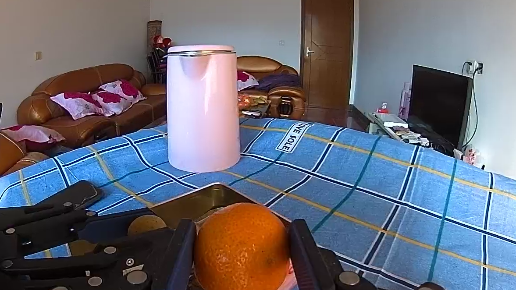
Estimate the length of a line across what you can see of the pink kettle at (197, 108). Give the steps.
Physical span ~ 12.2 cm
Edges: (167, 109), (237, 107)
Apparent span = sqrt((237 - 167)**2 + (109 - 107)**2) = 70 px
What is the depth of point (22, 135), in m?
1.118
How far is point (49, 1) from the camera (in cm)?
200.7
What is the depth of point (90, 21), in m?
2.758
